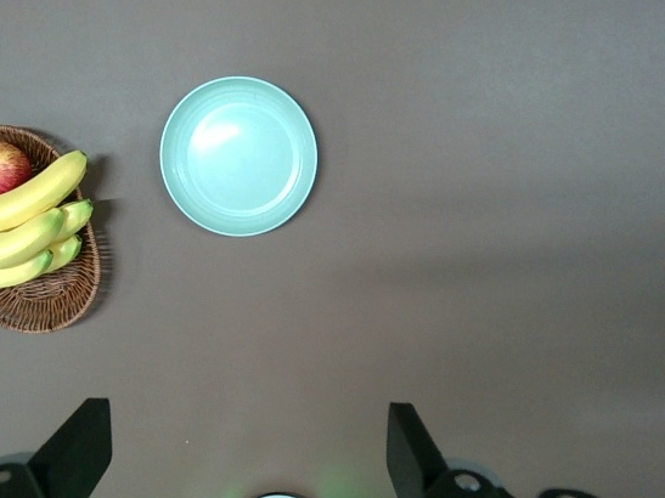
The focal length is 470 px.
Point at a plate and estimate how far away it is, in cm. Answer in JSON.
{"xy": [240, 142], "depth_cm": 60.9}
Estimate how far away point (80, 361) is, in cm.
68.6
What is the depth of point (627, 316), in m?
0.65
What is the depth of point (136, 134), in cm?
61.2
